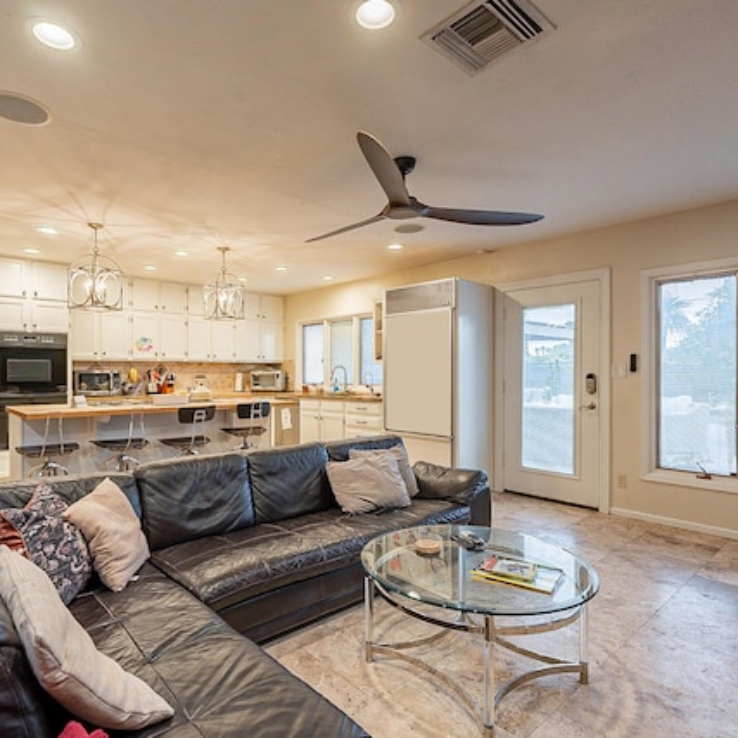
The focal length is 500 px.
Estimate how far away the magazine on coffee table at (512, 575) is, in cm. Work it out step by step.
Edges: (479, 565), (561, 583)
Actual span ~ 34.6 cm
Span in the image = sqrt((561 - 479)**2 + (583 - 565)**2) = 84 px
Distance = focal length * actual span / span in the image = 500 * 34.6 / 84 = 206.0 cm
